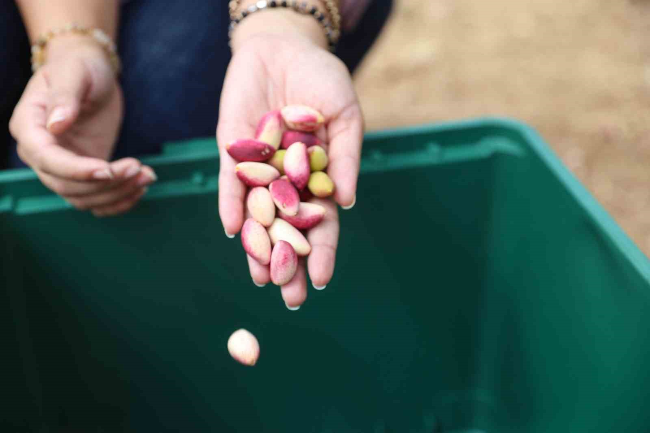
what depth is the gold beaded bracelet at pixel (75, 31) at
Answer in inches. Answer: 26.9 in
What's the spatial distance between point (646, 237) and the gold beaded bracelet at pixel (75, 31)? Answer in inches. Answer: 21.6 in
Which is closer to the camera if you compare point (191, 364) and point (646, 237)? Answer: point (191, 364)
